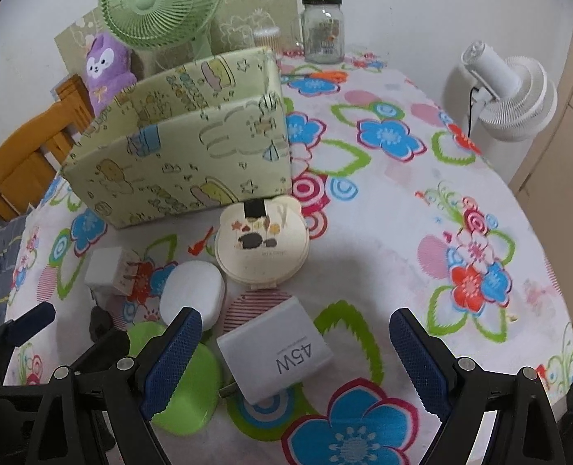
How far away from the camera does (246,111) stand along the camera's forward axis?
0.476 feet

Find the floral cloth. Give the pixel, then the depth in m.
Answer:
[440, 206], 0.198 m

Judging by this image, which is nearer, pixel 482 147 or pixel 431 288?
pixel 431 288

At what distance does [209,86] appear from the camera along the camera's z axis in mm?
251

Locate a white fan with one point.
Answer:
(507, 91)

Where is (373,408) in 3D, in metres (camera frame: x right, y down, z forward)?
(0.053, 0.109, 0.122)

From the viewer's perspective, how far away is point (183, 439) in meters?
0.119

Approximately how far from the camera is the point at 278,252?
0.183m

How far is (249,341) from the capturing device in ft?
0.438

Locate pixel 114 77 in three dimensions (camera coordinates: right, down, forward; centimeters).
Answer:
(-37.0, -33.5, 37.2)

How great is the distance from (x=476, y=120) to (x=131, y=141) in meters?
0.746

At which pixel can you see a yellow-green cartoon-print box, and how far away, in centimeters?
(182, 153), 16.1 centimeters

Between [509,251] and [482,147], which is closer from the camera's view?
[509,251]

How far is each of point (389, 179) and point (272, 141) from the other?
0.391 feet

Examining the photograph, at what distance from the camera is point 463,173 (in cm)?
21.8

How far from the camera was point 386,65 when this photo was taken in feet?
1.285

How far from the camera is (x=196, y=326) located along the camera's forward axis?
10.6 cm

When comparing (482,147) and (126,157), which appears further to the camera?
(482,147)

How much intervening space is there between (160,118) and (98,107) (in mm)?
327

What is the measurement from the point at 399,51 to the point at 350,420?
2.439 feet
